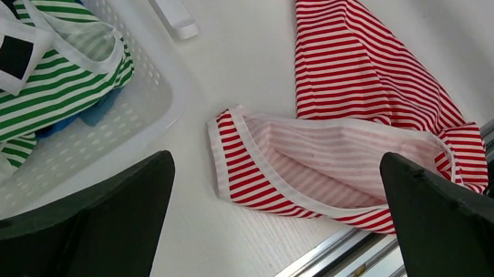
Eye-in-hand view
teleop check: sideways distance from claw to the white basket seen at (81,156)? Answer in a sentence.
The side-to-side move that centers the gripper on the white basket seen at (81,156) is 0.220 meters left.
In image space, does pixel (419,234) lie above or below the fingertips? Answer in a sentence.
In the image, pixel (419,234) is below the fingertips.
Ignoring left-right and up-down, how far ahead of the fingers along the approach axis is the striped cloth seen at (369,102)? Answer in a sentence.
Looking down the gripper's axis, the fingertips are behind the striped cloth seen at (369,102) by 0.227 meters.
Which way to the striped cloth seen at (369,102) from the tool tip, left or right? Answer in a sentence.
With the gripper as reference, the striped cloth seen at (369,102) sits to the right.
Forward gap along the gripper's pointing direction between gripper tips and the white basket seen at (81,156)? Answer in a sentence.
The axial distance from the jaws to the white basket seen at (81,156) is 0.131 meters.
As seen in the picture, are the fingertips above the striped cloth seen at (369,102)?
No.
